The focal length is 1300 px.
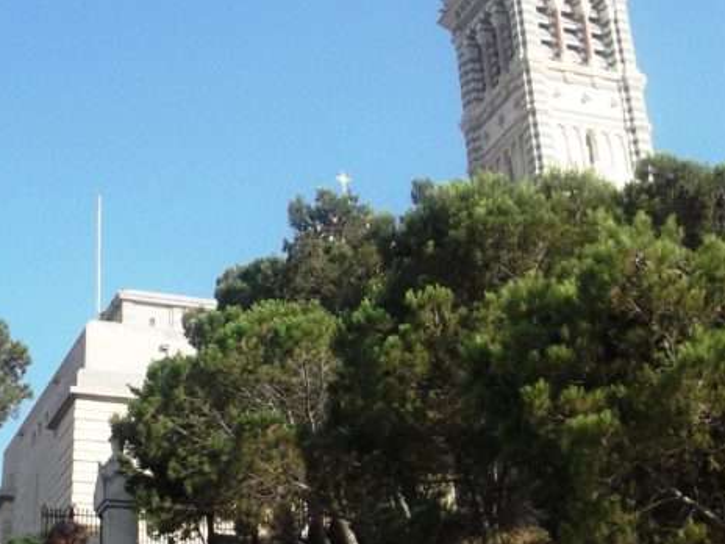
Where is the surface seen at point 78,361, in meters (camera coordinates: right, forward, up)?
(-9.78, 44.34, -3.10)

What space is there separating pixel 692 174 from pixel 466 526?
532 inches

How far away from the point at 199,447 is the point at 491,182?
6.75 m

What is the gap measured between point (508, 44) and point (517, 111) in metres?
4.45

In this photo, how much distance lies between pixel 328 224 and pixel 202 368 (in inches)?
683

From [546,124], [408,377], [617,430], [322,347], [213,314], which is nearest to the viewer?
[617,430]

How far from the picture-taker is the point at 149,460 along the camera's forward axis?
24.4m

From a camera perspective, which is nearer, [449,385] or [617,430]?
[617,430]

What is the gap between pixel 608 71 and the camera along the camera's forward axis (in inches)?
2504

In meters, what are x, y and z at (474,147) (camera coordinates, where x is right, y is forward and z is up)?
(5.56, 66.00, 6.23)

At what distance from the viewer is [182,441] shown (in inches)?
883

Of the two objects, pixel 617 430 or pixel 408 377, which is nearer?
pixel 617 430

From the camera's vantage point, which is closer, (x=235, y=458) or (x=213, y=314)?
(x=235, y=458)

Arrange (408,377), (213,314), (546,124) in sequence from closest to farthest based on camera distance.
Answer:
(408,377) < (213,314) < (546,124)

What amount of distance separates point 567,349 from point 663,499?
1.37m

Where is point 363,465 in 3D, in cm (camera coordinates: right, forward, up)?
(0, 1626, -240)

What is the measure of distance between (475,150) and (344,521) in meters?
48.4

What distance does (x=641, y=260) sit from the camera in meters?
10.8

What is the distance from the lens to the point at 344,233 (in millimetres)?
36508

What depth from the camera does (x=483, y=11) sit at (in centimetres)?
6629

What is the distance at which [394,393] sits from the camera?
49.1ft

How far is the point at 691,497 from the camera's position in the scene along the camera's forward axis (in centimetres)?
1049

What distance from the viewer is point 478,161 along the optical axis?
6514cm
